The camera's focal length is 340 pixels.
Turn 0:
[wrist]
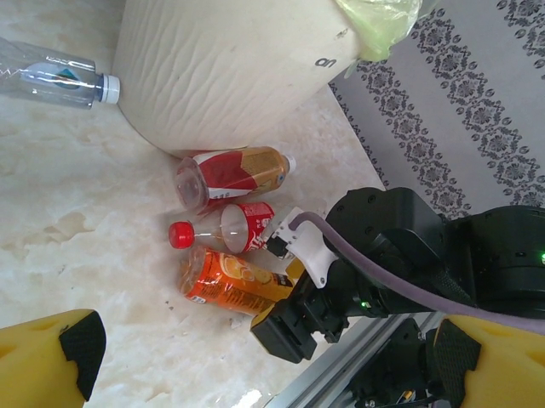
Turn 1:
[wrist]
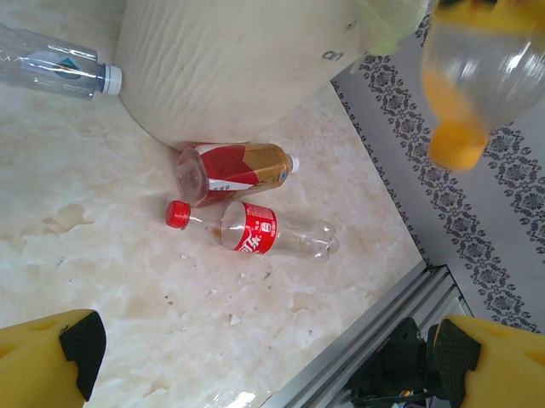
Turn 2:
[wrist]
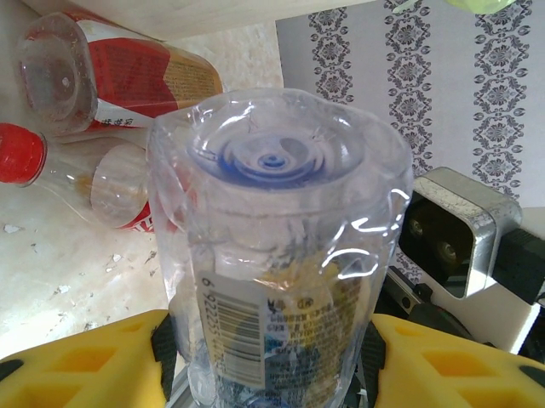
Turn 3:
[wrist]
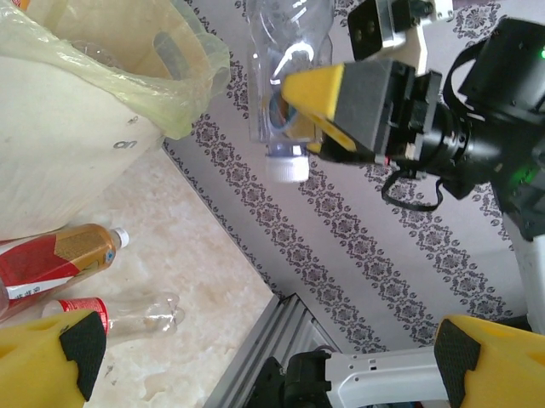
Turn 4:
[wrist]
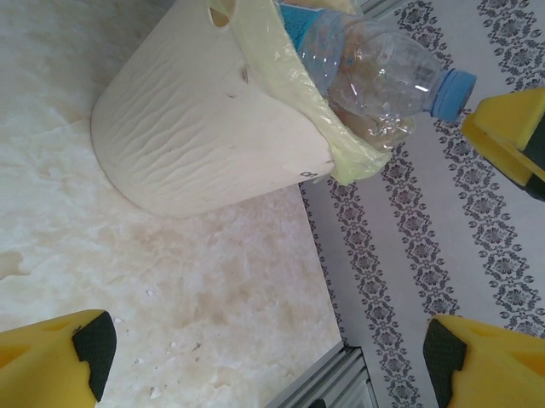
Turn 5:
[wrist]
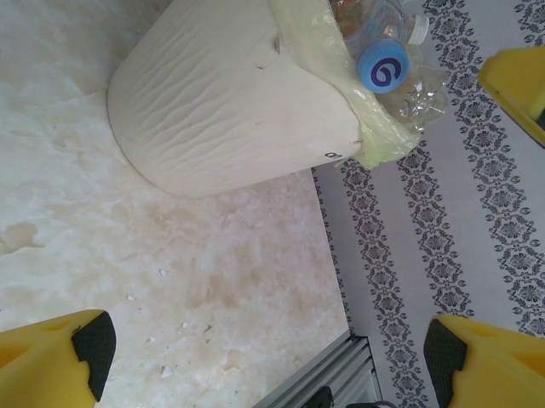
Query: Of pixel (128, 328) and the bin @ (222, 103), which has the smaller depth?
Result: the bin @ (222, 103)
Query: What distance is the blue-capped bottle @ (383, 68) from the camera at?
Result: 22 cm
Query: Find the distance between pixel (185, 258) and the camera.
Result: 45 cm
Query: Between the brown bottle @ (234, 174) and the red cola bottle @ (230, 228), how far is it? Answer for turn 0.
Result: 7 cm
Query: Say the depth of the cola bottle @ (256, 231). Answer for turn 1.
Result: 40 cm
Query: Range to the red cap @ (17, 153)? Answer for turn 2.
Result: 17 cm
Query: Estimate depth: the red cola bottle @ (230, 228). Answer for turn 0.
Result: 41 cm
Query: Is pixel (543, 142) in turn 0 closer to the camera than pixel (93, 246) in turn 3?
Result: no
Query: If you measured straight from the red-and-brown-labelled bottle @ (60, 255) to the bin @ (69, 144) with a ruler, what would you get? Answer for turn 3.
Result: 16 cm
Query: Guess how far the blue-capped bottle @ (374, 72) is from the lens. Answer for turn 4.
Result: 24 cm
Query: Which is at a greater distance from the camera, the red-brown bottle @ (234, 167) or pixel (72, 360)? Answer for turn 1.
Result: the red-brown bottle @ (234, 167)
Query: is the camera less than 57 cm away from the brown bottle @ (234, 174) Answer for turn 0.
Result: yes
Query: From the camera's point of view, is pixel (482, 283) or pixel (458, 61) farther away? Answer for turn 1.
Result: pixel (482, 283)
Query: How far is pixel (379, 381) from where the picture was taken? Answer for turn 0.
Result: 49 cm
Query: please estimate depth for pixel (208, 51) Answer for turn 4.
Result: 27 cm
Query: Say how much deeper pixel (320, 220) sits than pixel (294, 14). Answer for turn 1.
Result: 30 cm
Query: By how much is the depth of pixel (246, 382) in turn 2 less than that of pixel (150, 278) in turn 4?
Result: 35 cm
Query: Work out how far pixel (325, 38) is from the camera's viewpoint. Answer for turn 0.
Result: 27 cm
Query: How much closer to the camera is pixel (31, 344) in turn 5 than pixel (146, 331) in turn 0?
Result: 28 cm
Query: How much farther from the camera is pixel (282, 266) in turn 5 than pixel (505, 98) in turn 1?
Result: 43 cm
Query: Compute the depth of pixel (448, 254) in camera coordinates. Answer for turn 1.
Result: 73 cm
